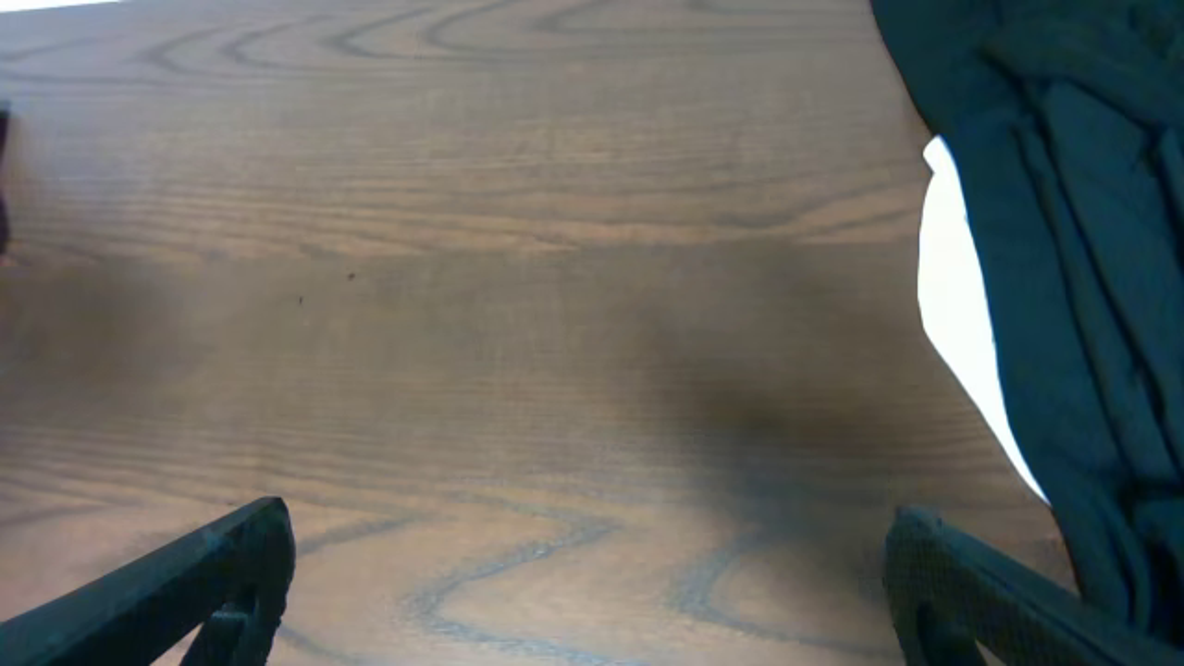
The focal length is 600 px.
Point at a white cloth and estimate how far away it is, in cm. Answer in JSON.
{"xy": [951, 295], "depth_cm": 34.8}
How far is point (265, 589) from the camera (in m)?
0.089
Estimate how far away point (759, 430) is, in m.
0.332
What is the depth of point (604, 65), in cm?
48.7
